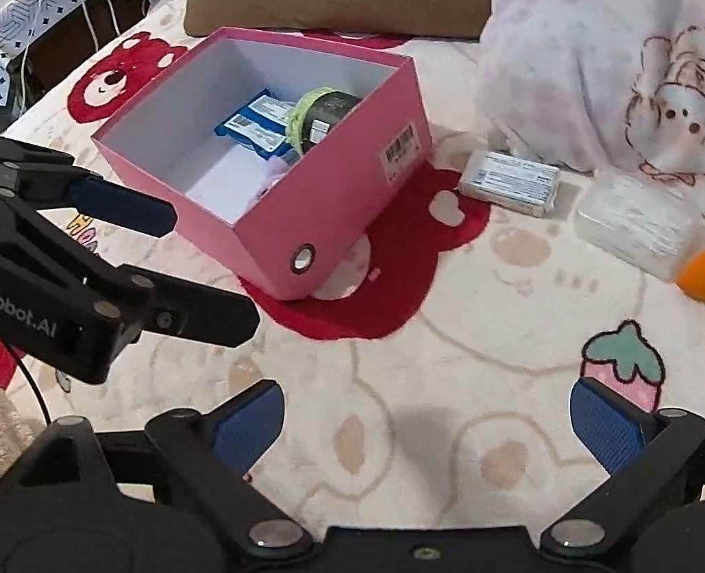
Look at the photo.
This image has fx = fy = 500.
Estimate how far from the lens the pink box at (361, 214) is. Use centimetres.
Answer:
Roughly 42.6 centimetres.
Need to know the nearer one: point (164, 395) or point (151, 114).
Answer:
Point (164, 395).
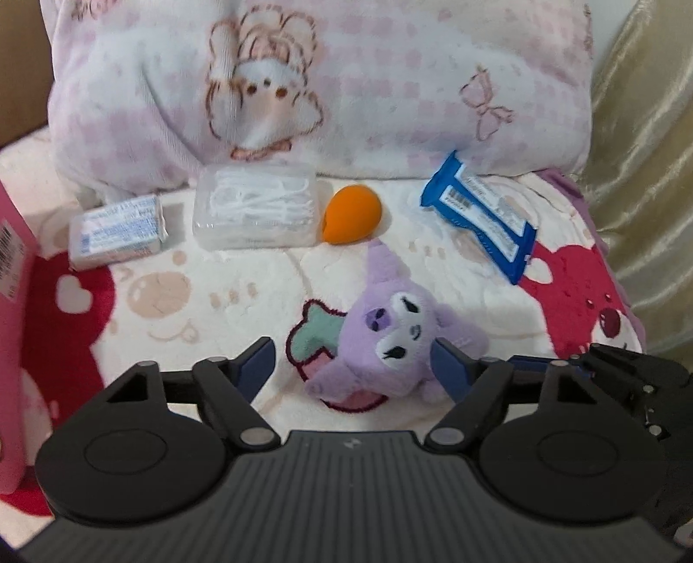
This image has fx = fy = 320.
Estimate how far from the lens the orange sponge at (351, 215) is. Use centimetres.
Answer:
Roughly 23.3 centimetres.
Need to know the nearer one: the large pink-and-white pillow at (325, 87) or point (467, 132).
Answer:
The large pink-and-white pillow at (325, 87).
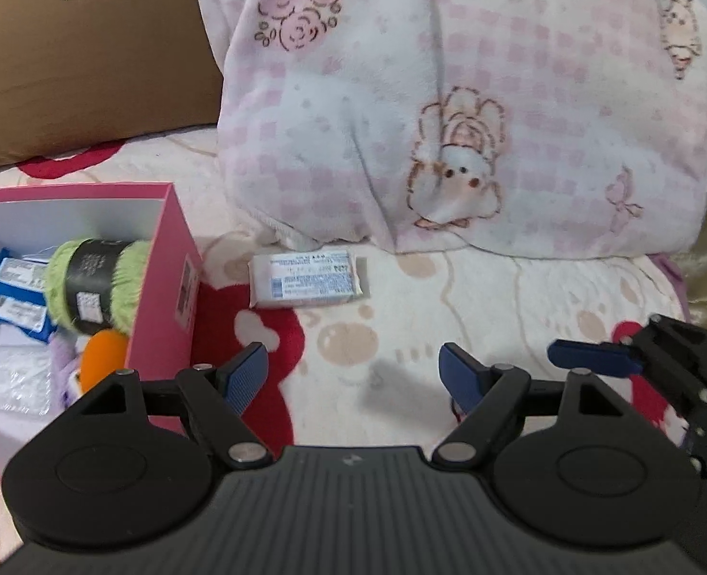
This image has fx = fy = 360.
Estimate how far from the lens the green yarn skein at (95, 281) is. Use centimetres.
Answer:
Roughly 19.6 centimetres.
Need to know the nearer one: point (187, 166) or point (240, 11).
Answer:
Point (240, 11).
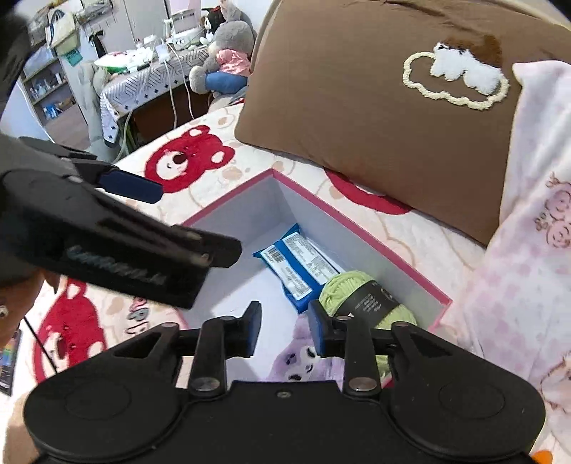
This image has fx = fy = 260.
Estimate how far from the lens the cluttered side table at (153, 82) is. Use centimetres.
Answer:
Roughly 87.0 centimetres.
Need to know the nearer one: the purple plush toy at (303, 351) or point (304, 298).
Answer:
The purple plush toy at (303, 351).
